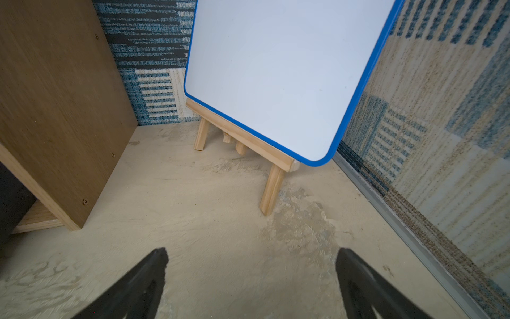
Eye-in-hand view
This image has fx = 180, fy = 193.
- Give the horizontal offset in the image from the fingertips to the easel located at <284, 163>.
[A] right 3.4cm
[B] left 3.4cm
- A
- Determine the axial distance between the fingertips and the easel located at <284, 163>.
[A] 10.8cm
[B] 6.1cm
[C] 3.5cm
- A
